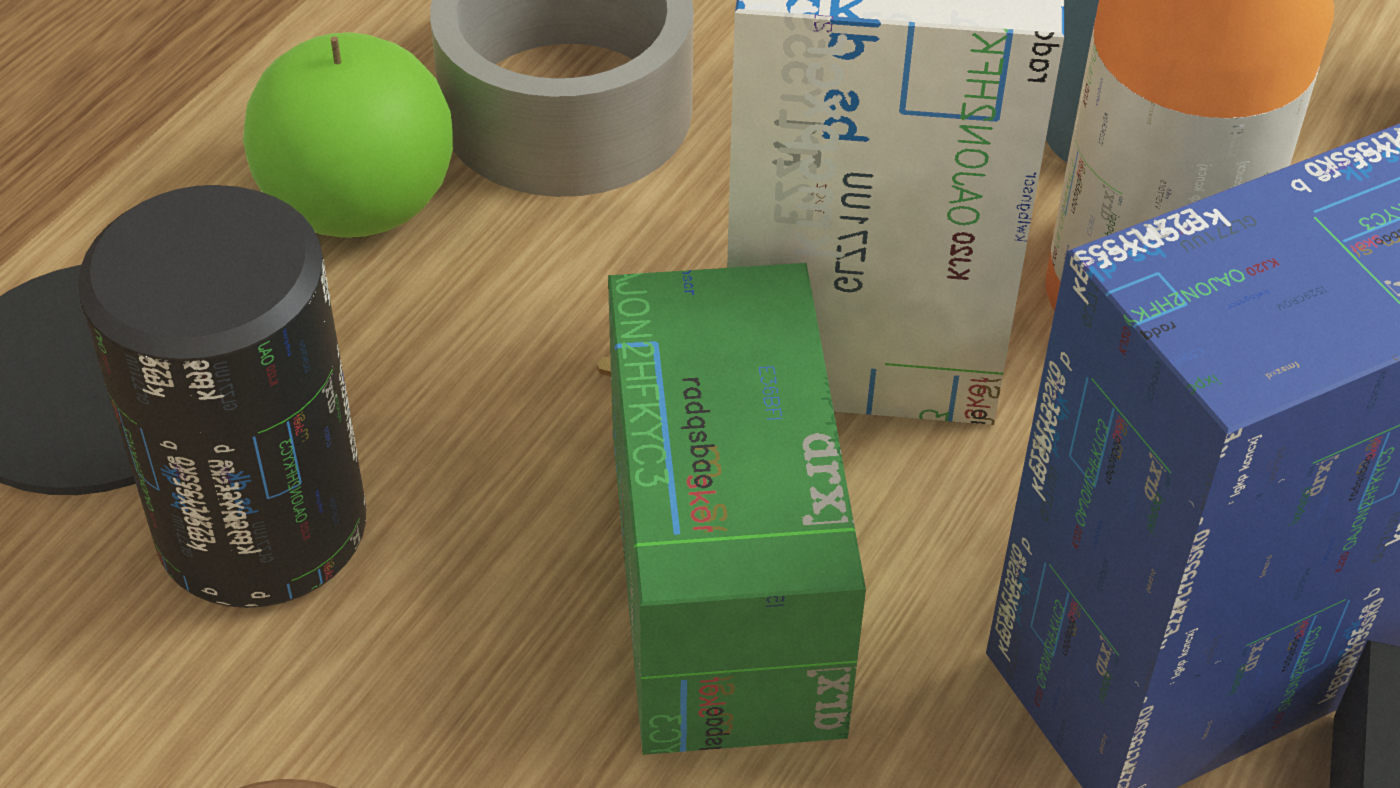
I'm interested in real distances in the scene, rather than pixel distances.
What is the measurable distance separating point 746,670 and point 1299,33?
248 millimetres

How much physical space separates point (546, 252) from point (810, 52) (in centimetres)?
18.9

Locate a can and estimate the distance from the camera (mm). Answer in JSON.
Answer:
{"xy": [228, 391], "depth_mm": 575}

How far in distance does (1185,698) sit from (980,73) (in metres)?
0.18

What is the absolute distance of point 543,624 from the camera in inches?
25.63

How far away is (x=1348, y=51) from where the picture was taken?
831 mm

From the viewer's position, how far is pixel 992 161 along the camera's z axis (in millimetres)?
616

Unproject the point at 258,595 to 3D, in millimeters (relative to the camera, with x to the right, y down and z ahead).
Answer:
(-133, 61, 644)

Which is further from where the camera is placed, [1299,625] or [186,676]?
[186,676]

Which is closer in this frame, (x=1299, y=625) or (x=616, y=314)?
(x=1299, y=625)

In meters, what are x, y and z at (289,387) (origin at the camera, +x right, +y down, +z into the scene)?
(-0.113, -0.002, 0.587)

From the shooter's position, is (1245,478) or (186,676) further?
(186,676)

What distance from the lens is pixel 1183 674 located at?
560 mm

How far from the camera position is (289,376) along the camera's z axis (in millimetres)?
584

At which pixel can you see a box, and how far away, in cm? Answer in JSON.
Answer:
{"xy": [732, 510], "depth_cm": 58.4}

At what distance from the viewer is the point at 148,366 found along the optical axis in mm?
567

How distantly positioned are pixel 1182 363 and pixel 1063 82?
0.956ft

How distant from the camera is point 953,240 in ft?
2.10

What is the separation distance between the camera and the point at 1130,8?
63.5 cm
